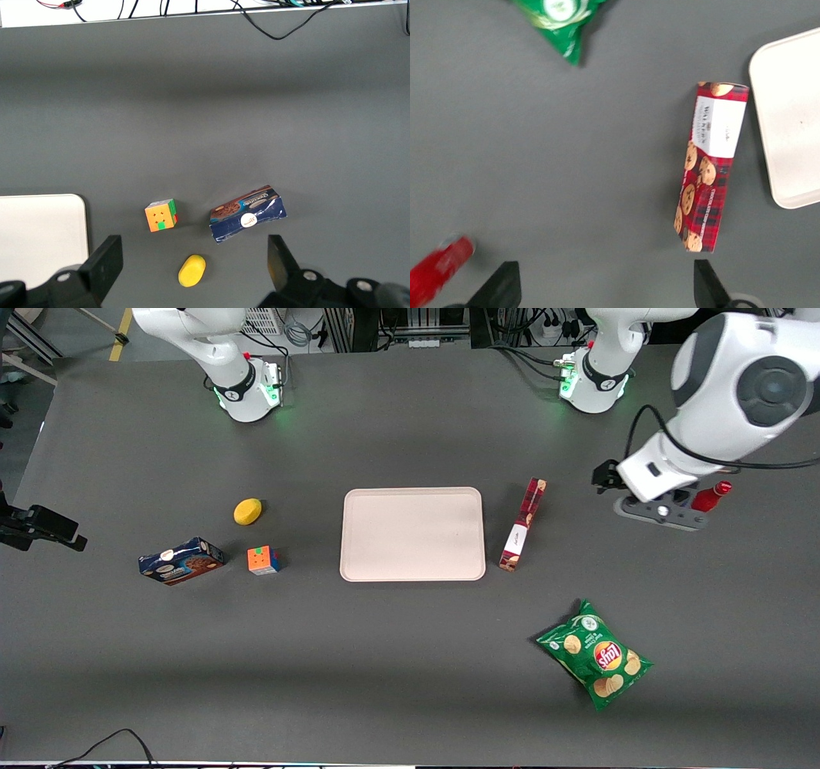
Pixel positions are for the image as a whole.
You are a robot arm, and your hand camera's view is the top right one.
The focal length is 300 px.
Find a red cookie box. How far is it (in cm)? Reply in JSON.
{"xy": [709, 165], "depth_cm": 39.7}
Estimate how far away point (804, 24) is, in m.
0.43
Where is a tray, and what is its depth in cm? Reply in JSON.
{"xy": [817, 115], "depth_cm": 46.5}
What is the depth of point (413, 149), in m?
0.47
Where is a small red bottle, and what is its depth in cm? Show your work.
Position in the image: (424, 281)
Edges: (413, 267), (437, 293)
Span in the image = √((437 - 413)² + (293 - 267)²) = 35 px
True span ≈ 4.9 cm
Distance = focal length × true span / span in the image = 300 × 4.9 / 35 = 42.0 cm
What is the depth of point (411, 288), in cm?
37.3
